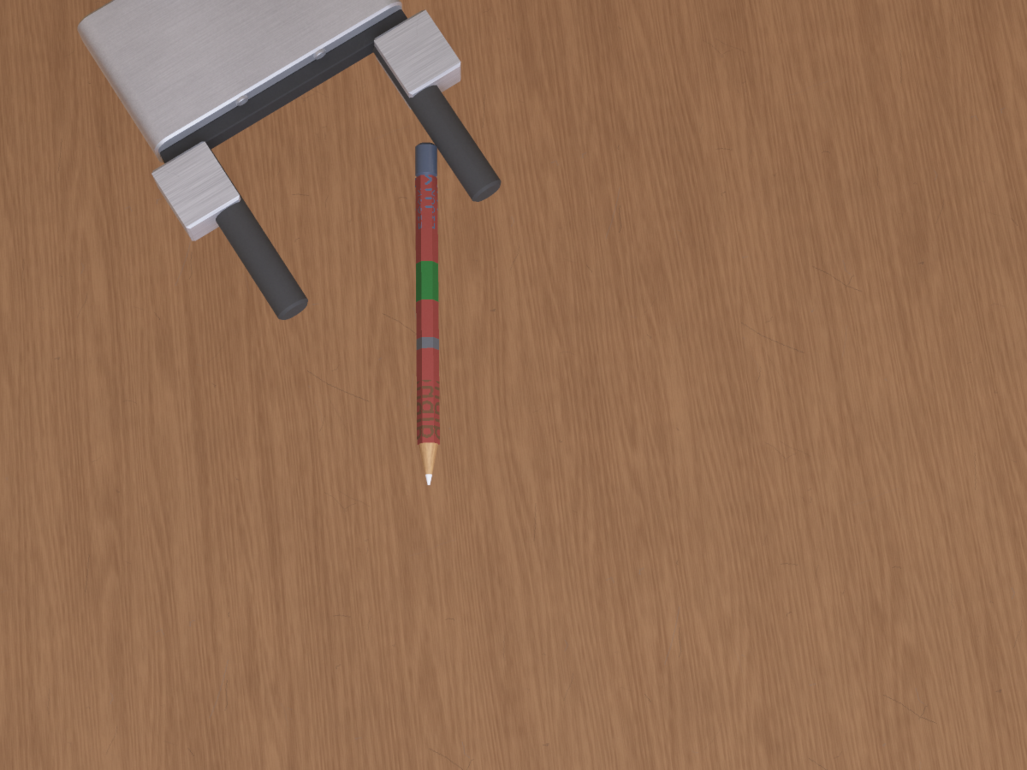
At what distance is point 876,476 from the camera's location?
5.913 ft

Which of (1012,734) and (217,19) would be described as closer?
(217,19)

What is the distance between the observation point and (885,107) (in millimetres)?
1895

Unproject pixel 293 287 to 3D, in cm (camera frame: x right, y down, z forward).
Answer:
(-8.1, -3.6, 79.7)

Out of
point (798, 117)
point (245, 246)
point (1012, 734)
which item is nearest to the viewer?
point (245, 246)

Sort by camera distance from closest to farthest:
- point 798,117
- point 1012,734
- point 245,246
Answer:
point 245,246 → point 1012,734 → point 798,117

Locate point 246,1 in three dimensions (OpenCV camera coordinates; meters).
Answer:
(-0.100, -0.144, 0.813)

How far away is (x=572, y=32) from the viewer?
1.912m

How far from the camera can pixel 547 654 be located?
5.770ft

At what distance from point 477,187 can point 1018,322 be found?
1125 millimetres

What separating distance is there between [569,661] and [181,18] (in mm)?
1027

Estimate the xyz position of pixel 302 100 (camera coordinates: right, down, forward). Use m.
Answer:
(-0.184, -0.248, 1.892)

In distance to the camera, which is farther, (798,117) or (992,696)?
(798,117)

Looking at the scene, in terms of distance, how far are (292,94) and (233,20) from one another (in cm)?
3.5

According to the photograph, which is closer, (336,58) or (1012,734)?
(336,58)

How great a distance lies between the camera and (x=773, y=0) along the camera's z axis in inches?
75.68

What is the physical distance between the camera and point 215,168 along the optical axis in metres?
0.802

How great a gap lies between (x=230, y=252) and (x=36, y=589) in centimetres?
32.7

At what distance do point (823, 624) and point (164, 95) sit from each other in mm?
1079

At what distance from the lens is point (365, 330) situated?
183.4 cm

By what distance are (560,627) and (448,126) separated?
3.284 feet

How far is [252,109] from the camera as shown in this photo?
811mm

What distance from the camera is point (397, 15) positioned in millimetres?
820
